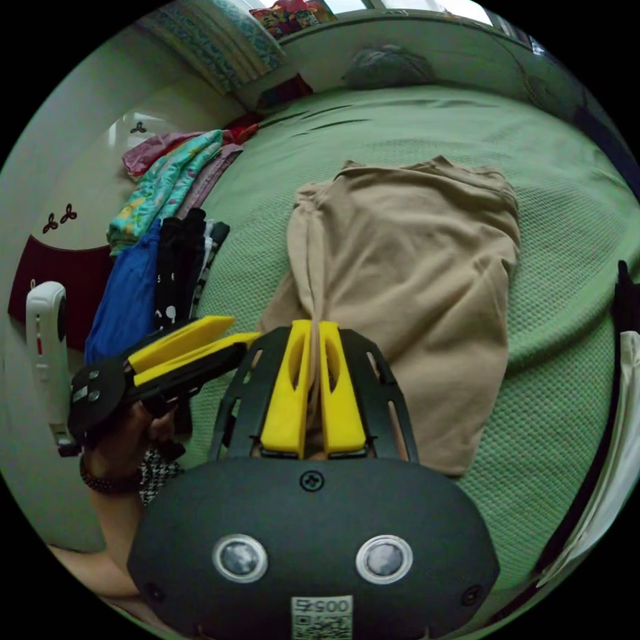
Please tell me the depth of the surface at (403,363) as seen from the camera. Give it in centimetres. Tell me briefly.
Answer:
Looks like 16.2 centimeters.
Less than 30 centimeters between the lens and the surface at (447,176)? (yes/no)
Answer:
yes
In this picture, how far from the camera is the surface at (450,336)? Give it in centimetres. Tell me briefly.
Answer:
Close to 14.8 centimeters.
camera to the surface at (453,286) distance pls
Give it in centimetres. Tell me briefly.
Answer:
15.6 centimeters or so.
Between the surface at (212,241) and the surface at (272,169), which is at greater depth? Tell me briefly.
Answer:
The surface at (272,169), I'd say.
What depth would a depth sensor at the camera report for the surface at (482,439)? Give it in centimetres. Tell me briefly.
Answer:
The camera is 12.4 centimeters from the surface at (482,439).
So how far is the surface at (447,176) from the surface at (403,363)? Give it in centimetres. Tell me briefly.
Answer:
Approximately 23.1 centimeters.
